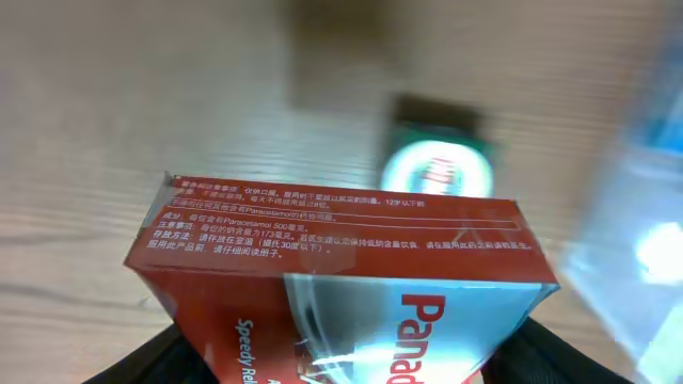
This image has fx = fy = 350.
Q1. Which has the larger distance to the camera, the green box seen at (440,160) or the red box seen at (320,240)?
A1. The green box.

Q2. Estimate the camera's range to point (270,176). No need to be exact.
A2. 225 mm.

Q3. Estimate the distance between the camera and point (582,306). No need to be exact.
A3. 288 mm.

Q4. From this vantage point, how far off is point (591,342)? No need to be exact.
A4. 307 mm.

